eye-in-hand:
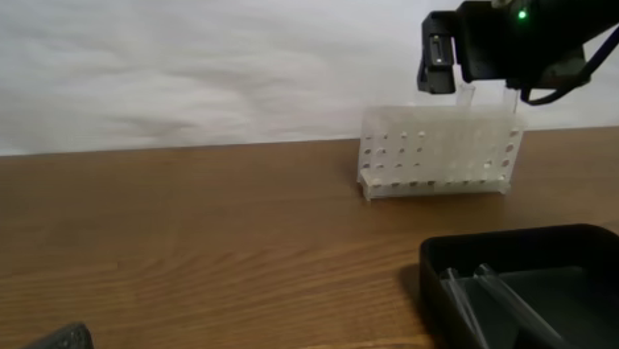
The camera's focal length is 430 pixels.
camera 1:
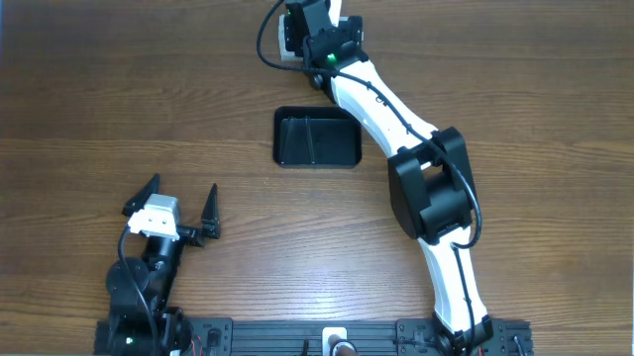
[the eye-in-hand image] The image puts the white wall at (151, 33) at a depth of 547 millimetres.
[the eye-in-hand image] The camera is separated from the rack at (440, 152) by 483 millimetres.
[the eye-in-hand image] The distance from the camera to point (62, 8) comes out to 516 millimetres.
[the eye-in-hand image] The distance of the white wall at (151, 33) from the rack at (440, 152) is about 386 millimetres.
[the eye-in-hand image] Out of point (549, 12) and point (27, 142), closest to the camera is point (549, 12).
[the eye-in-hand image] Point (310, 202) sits 490 millimetres from the camera.
